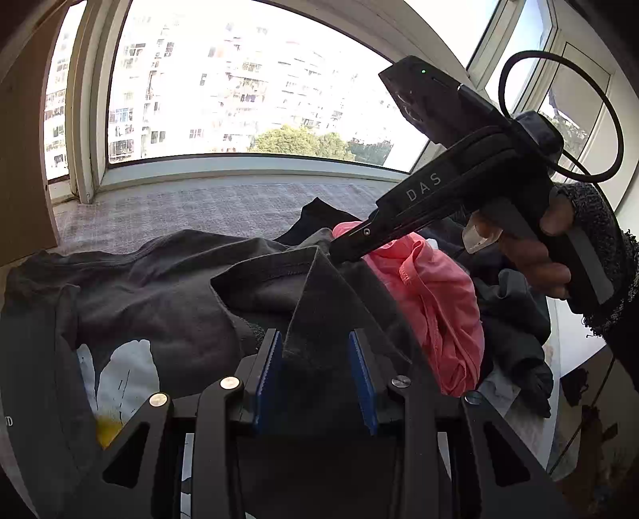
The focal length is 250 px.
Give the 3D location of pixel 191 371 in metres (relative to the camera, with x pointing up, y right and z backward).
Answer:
(-0.064, -0.080, -0.132)

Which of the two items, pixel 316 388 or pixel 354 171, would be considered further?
pixel 354 171

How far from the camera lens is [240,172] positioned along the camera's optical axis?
1.235 feet

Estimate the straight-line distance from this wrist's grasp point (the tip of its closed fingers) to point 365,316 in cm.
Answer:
4.5

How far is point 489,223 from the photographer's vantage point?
5.21 inches

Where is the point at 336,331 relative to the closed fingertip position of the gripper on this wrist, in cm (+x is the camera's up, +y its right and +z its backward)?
(-0.4, 1.3, -2.4)

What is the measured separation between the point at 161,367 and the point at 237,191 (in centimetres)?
27.5

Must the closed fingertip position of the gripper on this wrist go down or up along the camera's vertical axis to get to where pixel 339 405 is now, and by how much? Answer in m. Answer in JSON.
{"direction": "down", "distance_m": 0.048}

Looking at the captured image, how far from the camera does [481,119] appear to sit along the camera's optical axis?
82 millimetres

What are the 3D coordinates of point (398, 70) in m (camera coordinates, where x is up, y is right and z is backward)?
(0.117, 0.047, -0.102)

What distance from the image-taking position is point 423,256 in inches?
8.09

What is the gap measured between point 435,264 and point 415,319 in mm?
61

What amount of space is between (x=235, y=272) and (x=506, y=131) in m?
0.19

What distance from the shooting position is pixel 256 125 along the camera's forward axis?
375 mm

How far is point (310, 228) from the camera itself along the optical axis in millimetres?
300

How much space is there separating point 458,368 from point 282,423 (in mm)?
160

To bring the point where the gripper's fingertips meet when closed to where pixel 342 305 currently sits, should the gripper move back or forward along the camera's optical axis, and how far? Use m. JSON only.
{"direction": "forward", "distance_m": 0.031}

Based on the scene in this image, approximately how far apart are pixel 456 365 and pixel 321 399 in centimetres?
13.3

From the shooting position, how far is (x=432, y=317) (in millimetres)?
192

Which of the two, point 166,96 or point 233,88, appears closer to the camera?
point 166,96

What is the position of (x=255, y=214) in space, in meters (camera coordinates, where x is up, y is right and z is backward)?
(0.075, -0.083, -0.312)

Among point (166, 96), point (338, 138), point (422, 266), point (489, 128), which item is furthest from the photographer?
point (338, 138)

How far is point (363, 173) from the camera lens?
578 mm

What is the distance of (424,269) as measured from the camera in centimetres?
20.2

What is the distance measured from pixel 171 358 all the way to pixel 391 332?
0.15 meters

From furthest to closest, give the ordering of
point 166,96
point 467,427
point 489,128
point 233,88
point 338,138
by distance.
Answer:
1. point 338,138
2. point 233,88
3. point 166,96
4. point 489,128
5. point 467,427

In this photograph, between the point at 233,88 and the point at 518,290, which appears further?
the point at 233,88
